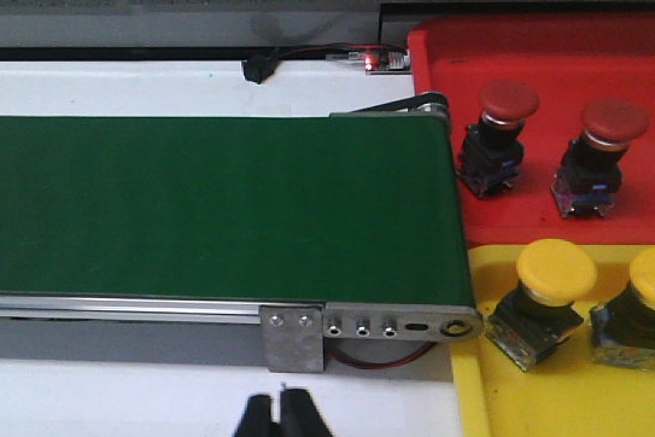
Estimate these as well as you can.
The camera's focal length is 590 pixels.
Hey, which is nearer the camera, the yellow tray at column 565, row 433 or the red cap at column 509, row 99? The yellow tray
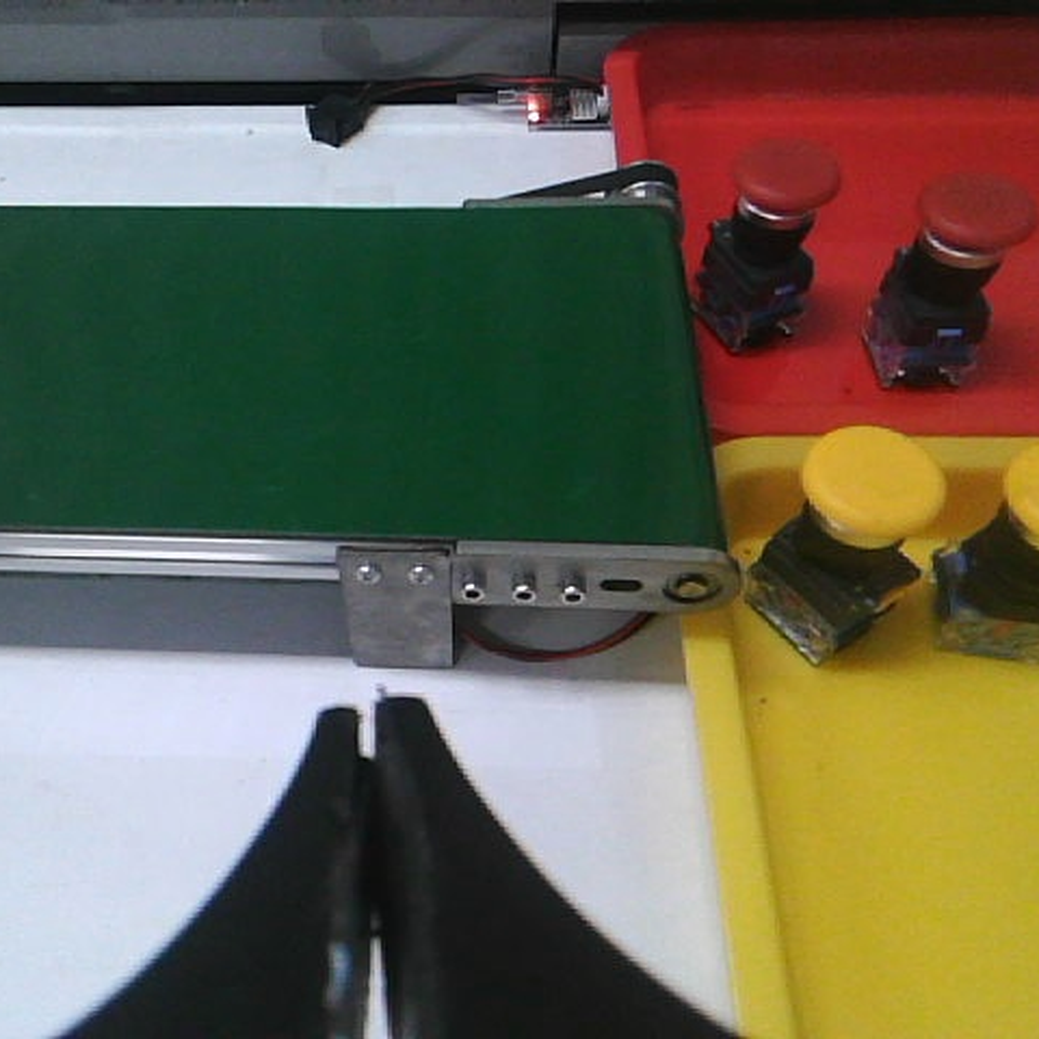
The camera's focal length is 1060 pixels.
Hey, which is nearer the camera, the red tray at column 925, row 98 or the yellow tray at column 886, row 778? The yellow tray
